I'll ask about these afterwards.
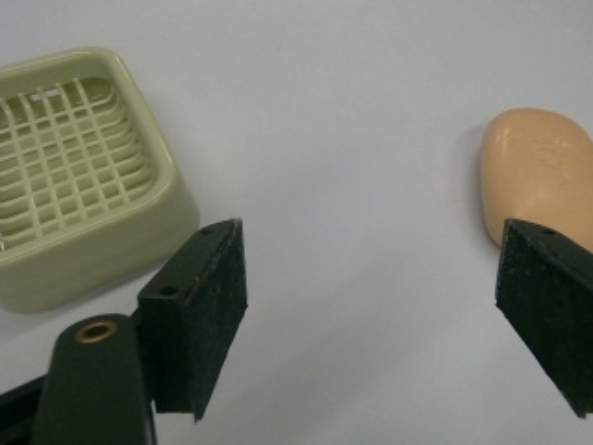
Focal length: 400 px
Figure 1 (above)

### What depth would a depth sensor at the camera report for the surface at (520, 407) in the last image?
14 cm

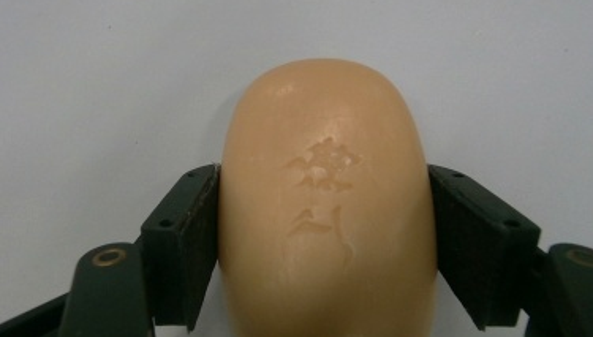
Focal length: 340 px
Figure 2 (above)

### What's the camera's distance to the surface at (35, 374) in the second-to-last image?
15 cm

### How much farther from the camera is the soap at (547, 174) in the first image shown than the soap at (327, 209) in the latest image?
9 cm

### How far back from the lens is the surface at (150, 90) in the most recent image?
12 cm

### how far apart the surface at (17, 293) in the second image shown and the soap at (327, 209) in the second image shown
10 cm

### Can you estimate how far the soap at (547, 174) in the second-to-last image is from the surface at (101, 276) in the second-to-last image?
19 cm

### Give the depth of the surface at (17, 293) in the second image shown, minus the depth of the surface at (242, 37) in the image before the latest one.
-17 cm

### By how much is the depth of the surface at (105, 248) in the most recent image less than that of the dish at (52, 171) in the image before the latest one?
12 cm

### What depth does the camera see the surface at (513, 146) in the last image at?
12 cm

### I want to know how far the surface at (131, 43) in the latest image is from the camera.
13 cm

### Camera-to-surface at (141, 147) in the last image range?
12 cm

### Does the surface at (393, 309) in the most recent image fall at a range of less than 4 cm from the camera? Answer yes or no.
no

